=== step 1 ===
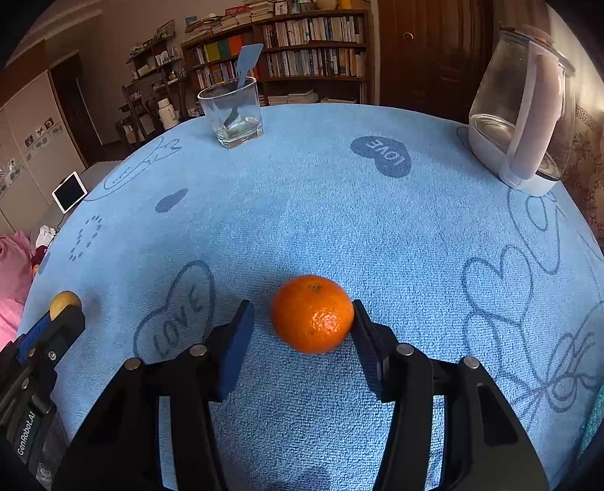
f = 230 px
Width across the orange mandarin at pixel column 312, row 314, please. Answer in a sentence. The orange mandarin at pixel column 312, row 314 is approximately 1.5 inches in width.
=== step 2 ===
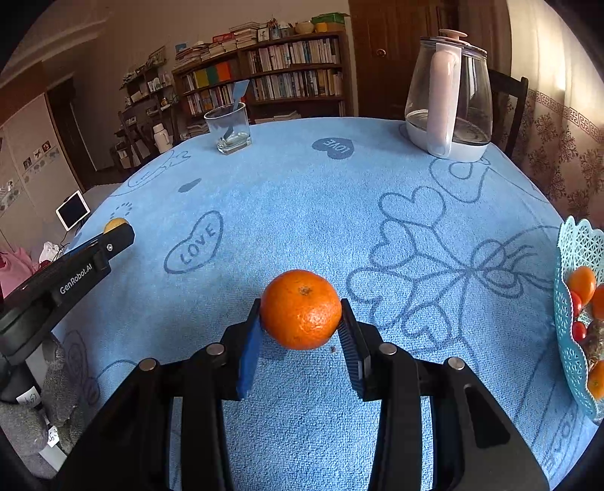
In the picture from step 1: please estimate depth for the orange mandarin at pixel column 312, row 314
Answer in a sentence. The camera is separated from the orange mandarin at pixel column 312, row 314 by 3.7 inches.
